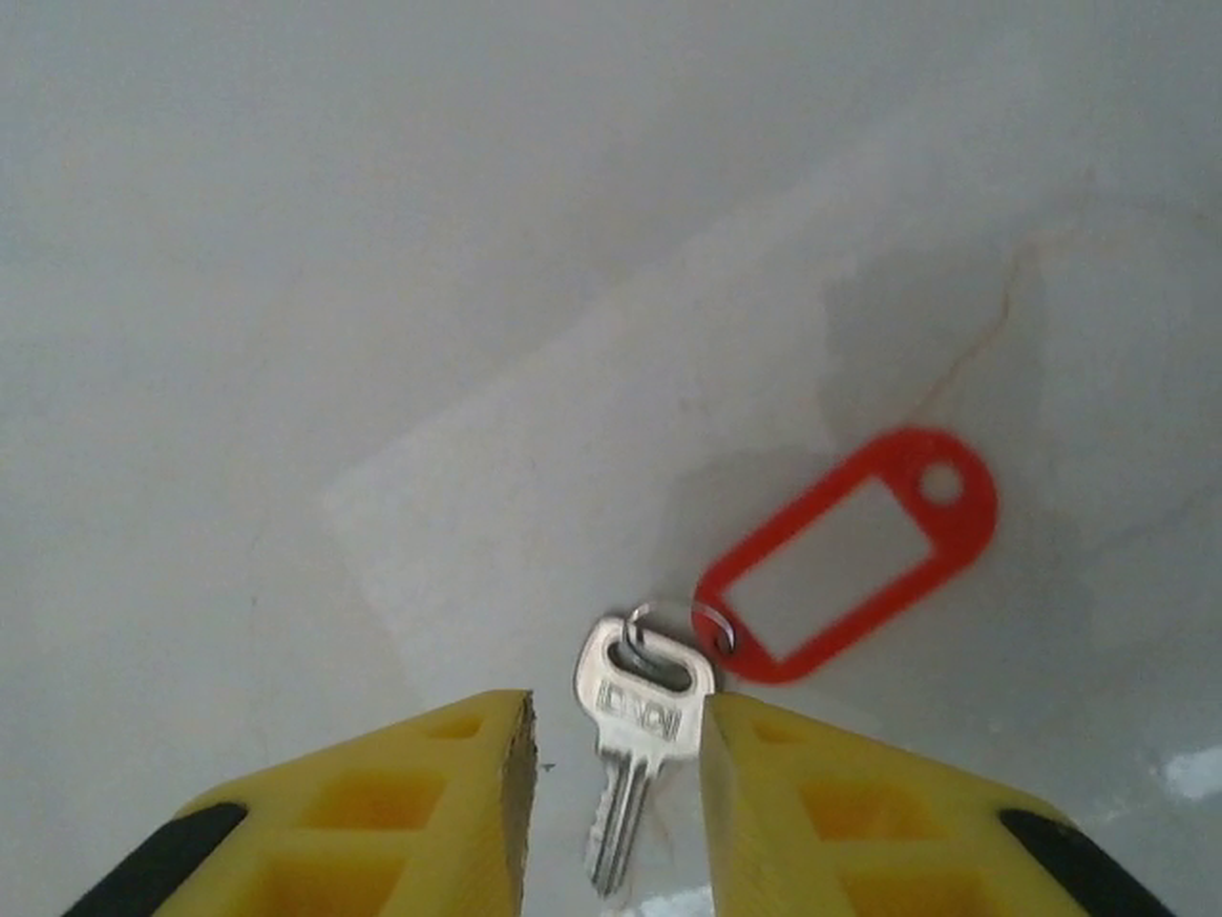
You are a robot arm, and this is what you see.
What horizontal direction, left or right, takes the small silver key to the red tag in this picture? Right
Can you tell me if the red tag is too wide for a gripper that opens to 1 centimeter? Yes
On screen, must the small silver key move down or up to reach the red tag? Up
